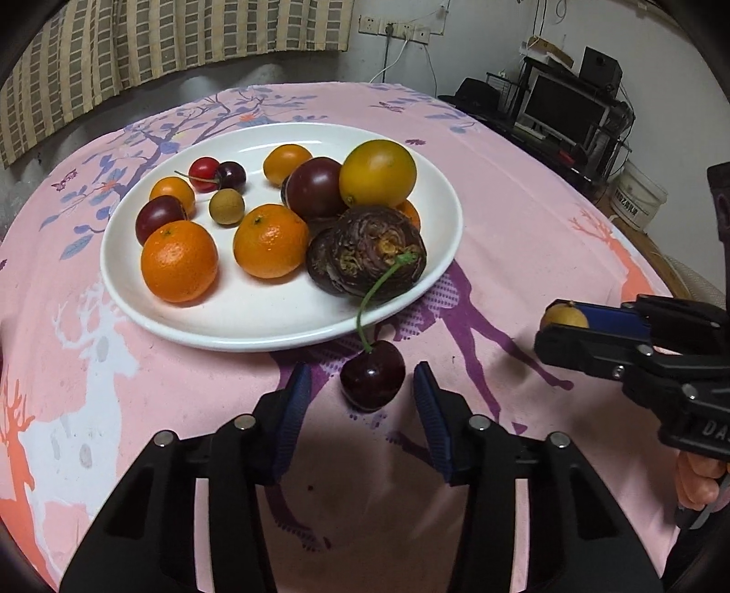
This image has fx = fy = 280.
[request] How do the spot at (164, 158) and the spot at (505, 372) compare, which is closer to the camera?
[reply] spot at (505, 372)
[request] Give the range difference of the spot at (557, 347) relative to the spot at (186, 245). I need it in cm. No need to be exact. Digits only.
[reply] -3
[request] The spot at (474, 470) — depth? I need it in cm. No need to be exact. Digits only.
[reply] 6
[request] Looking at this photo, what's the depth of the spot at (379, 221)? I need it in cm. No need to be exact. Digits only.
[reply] 11
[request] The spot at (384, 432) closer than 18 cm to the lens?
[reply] Yep.
